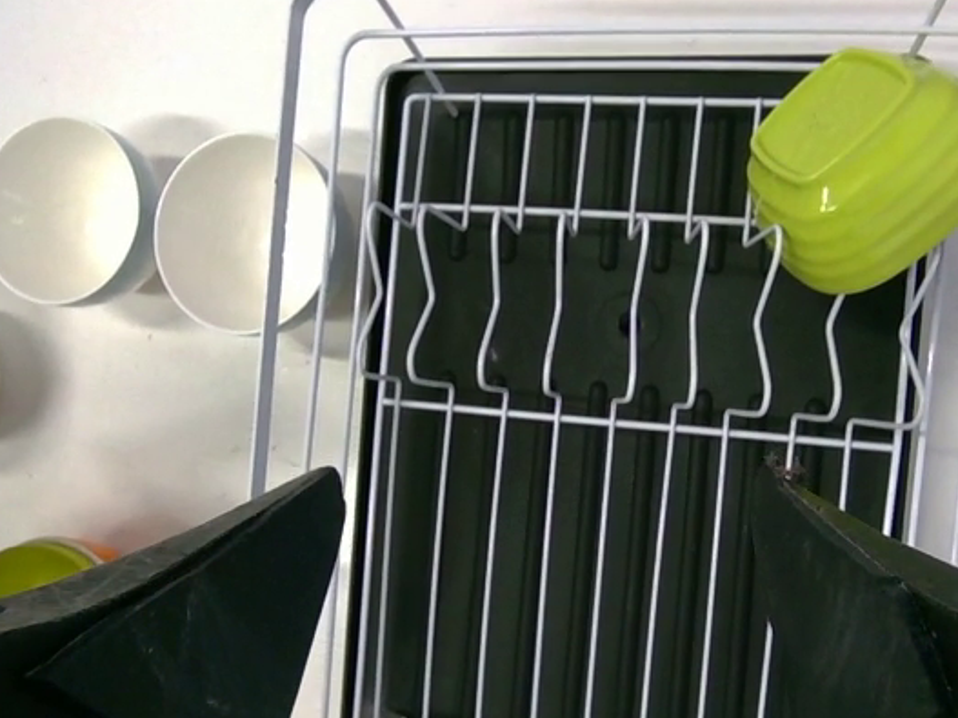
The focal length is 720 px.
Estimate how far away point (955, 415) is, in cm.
39.6
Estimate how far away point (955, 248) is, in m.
0.396
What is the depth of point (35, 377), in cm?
51.2
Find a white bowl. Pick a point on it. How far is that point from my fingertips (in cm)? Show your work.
Where the fingertips would meet: pixel (543, 487), depth ≈ 14.9 cm
White bowl: pixel (64, 188), depth ≈ 46.4 cm
Ahead = object depth - fingertip depth = 46.4 - 14.9 = 31.5 cm
Right of the fingertips ≈ -32.6 cm
Down from the fingertips ≈ -15.6 cm
Distance = sqrt(ahead^2 + right^2 + down^2) = sqrt(31.5^2 + (-32.6)^2 + (-15.6)^2) = 47.9 cm
